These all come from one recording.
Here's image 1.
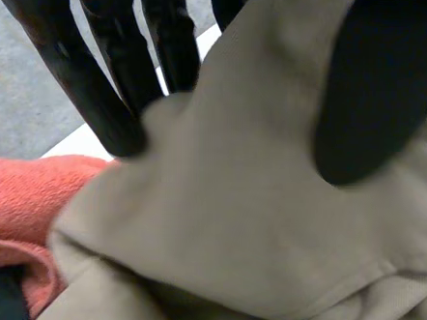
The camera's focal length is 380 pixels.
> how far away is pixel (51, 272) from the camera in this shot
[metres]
0.232 m
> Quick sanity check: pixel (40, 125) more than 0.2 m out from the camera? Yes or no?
Yes
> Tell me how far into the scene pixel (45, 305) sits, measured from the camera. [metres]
0.234 m
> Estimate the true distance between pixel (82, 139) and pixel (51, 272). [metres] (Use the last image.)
0.324 m
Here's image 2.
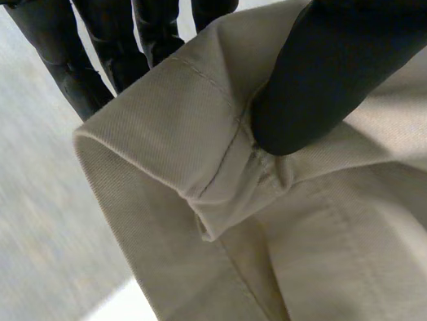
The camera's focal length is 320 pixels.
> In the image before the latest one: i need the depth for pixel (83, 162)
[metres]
0.263 m
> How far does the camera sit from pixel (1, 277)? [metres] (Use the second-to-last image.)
0.235 m
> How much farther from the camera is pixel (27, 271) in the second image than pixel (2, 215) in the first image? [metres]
0.302 m
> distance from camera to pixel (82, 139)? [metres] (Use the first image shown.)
0.530 m
